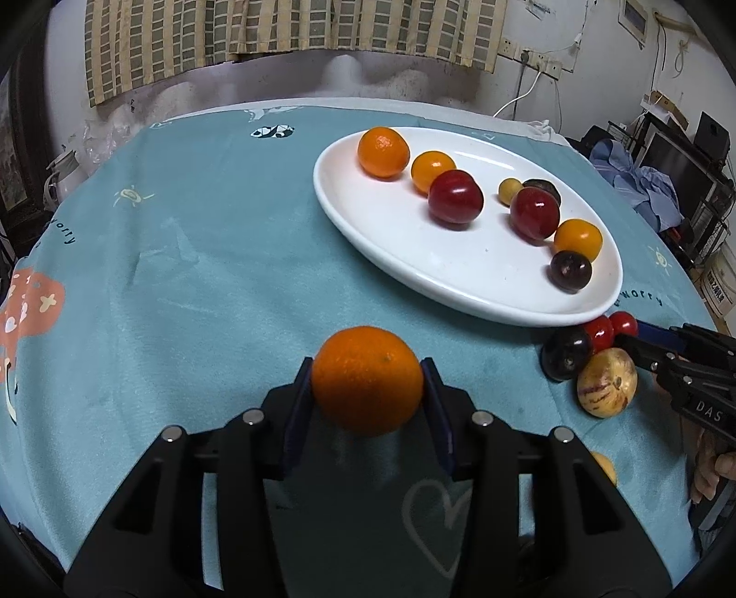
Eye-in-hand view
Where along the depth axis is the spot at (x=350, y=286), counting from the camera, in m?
About 0.157 metres from the camera.
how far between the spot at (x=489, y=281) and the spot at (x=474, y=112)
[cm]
About 105.6 centimetres.
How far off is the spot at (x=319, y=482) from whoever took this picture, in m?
0.093 metres from the camera.
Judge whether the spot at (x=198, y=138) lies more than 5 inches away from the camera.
Yes.
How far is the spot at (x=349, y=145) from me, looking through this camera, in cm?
About 22.4 centimetres.
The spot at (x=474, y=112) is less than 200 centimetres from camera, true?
Yes.
